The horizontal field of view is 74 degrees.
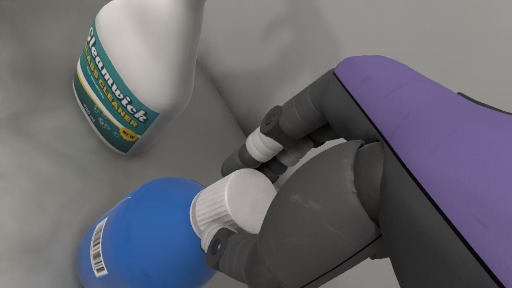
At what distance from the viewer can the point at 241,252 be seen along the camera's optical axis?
116mm

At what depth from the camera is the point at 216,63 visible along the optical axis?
446 millimetres

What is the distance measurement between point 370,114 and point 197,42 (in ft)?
0.616

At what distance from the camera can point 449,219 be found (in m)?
0.057

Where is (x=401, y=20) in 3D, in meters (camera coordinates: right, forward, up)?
(0.124, 0.290, 0.106)

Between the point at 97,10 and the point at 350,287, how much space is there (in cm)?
46.4

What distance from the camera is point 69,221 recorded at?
0.295 meters

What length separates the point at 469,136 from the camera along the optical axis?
6.3 cm

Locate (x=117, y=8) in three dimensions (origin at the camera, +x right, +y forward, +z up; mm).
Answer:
(-104, 254, 101)

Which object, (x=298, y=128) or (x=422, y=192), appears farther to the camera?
(x=298, y=128)

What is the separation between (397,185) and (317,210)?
0.022 metres

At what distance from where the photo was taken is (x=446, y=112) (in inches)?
2.86

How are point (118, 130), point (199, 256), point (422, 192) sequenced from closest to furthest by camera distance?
point (422, 192)
point (199, 256)
point (118, 130)

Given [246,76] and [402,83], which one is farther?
[246,76]

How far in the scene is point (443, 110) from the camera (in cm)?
7.4

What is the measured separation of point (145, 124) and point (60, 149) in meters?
0.093

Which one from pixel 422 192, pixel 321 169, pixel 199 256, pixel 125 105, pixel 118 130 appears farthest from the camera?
pixel 118 130

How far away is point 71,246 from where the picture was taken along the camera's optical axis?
0.288 meters

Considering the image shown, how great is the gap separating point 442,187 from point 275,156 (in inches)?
4.76

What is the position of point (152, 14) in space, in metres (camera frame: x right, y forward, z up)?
(-0.070, 0.228, 0.087)

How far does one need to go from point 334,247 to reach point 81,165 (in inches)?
11.72

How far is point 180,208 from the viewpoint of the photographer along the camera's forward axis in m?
0.191
